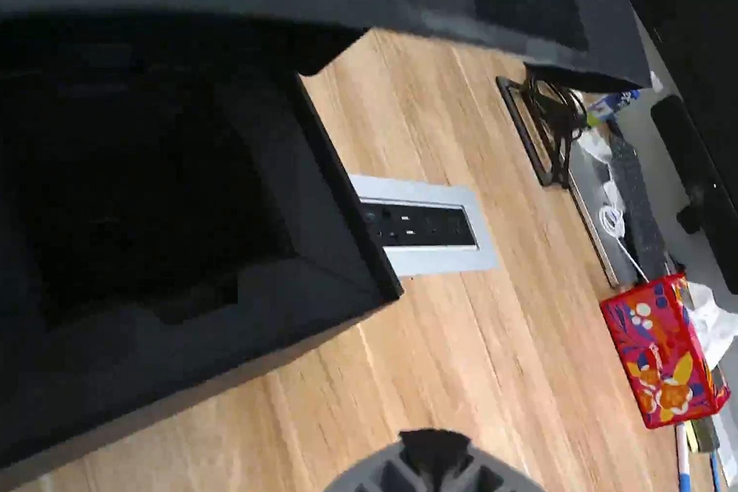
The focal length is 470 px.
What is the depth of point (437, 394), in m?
0.482
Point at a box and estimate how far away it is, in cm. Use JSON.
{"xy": [674, 386], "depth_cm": 72.9}
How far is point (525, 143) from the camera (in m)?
0.816
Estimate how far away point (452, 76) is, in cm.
73.3
